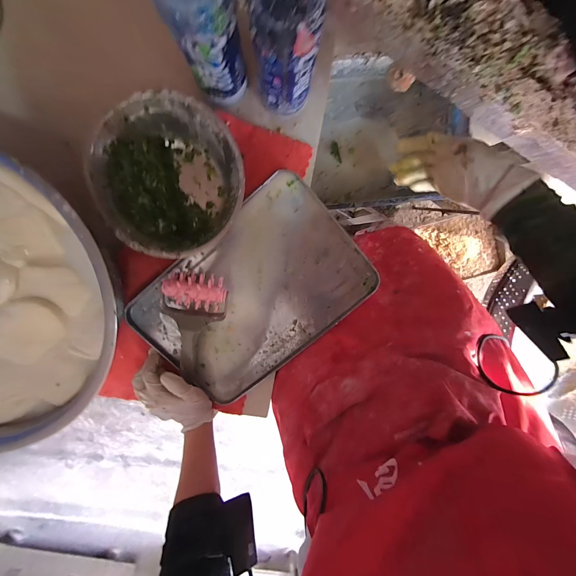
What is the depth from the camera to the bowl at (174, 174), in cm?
34.0
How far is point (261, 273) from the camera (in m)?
0.363
